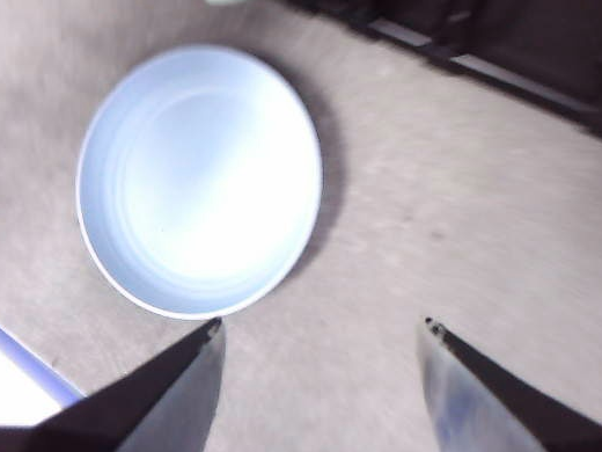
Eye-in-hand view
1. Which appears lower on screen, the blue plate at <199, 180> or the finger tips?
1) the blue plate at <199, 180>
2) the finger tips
2)
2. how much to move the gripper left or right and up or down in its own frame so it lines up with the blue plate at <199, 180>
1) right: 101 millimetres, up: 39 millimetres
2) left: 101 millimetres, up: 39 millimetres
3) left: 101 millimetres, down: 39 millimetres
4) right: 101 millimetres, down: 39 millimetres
3)
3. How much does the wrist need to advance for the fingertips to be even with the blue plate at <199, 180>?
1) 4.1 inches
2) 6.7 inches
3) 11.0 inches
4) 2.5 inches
3)
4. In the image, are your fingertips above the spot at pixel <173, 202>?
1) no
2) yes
1)
